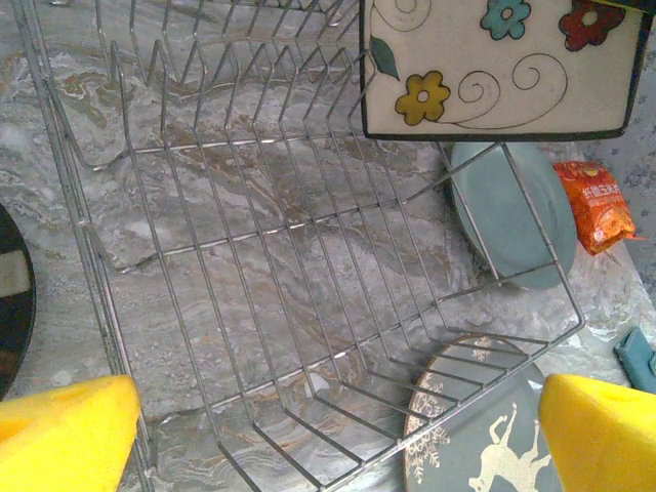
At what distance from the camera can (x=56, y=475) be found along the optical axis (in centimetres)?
6.9

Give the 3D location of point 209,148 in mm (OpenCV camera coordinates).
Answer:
(-108, -86, 351)

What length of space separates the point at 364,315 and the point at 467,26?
258 millimetres

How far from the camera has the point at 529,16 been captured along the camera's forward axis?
29.2cm

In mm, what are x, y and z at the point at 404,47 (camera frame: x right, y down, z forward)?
(62, -172, 347)

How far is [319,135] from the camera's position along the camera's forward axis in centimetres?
40.9

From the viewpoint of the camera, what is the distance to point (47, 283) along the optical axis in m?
0.27

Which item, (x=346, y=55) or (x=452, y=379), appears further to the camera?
(x=346, y=55)

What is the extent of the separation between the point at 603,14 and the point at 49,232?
0.41 m

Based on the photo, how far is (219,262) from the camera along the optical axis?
0.33 meters

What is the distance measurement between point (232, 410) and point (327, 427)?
81 millimetres

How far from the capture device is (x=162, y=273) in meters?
0.30

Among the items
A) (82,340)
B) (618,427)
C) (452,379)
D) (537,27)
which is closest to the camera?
(618,427)

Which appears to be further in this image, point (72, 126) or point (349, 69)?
point (349, 69)

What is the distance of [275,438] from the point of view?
1.004ft

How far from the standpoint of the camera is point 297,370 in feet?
1.06

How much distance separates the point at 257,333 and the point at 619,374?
19.70 inches

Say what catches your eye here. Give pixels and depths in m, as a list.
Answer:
- orange snack packet (595, 206): 0.546 m
